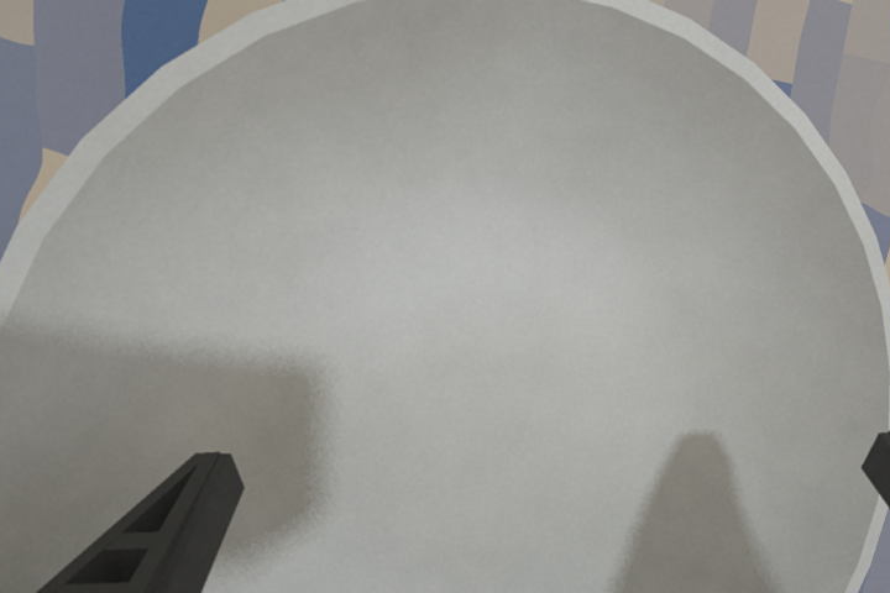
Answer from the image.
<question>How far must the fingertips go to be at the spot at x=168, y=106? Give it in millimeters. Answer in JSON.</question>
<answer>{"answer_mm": 73}</answer>
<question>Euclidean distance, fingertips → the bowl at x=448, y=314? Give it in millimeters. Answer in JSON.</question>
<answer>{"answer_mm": 37}</answer>
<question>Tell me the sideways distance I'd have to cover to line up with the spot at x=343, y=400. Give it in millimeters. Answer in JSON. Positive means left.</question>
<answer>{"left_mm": 38}</answer>
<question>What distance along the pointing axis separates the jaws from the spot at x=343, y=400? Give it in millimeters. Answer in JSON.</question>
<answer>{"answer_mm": 20}</answer>
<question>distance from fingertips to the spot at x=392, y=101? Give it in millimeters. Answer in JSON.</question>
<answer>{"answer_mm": 62}</answer>
